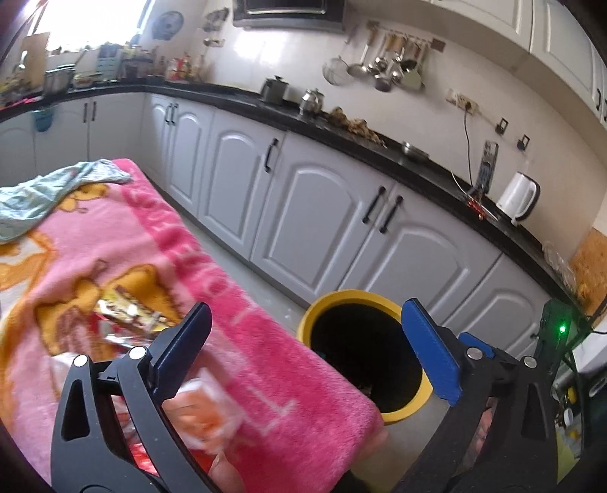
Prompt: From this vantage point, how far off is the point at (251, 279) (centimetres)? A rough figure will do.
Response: That's 108 centimetres.

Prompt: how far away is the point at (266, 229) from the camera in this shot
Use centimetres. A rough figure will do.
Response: Maybe 92 centimetres.

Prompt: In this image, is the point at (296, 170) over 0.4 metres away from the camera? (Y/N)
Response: Y

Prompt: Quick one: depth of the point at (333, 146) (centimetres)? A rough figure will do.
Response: Roughly 66 centimetres.

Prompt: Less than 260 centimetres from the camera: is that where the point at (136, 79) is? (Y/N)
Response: Y

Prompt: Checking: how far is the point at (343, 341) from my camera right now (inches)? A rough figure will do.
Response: Maybe 20 inches.

